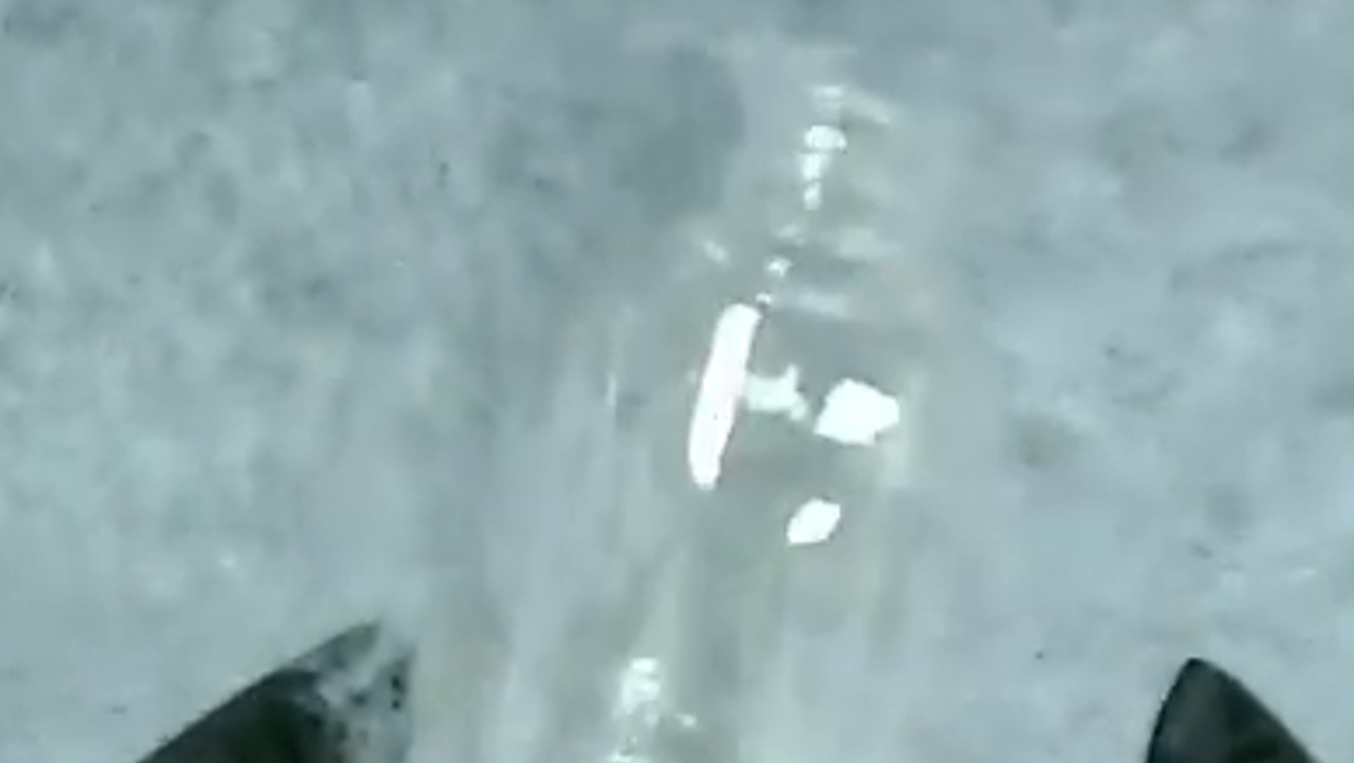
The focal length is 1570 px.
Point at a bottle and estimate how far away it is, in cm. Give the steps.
Location: (708, 684)
Opposite edges: (522, 559), (912, 624)
Size in pixels = sqrt((912 - 522)^2 + (624 - 559)^2) = 395 px
Actual size ≈ 4.6 cm
Distance = focal length * actual size / size in pixels = 1570 * 4.6 / 395 = 18.3 cm
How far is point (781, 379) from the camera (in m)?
0.17
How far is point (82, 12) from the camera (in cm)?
15.9
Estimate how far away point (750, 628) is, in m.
0.19
